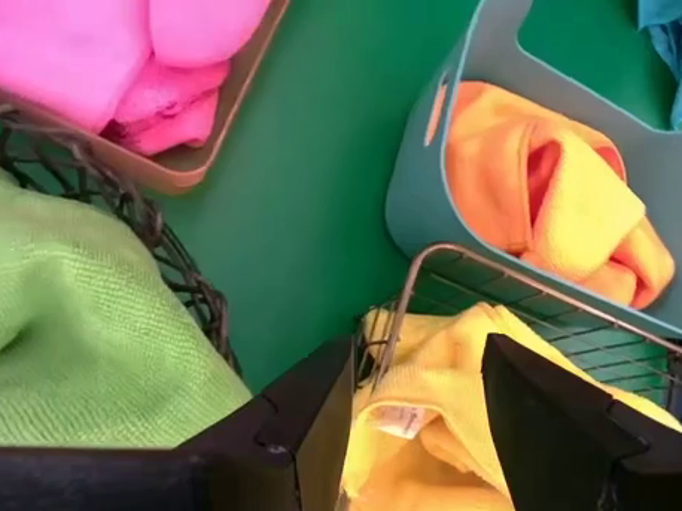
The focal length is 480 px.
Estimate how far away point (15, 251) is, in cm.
15.3
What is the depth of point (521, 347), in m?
0.095
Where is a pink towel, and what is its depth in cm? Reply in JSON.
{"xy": [201, 29], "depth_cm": 27.0}
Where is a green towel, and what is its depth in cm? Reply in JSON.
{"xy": [46, 350], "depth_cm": 17.7}
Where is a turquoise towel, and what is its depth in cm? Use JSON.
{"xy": [675, 42], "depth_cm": 53.3}
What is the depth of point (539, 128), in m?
0.321
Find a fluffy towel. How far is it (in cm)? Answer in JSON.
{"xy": [550, 206], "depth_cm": 31.4}
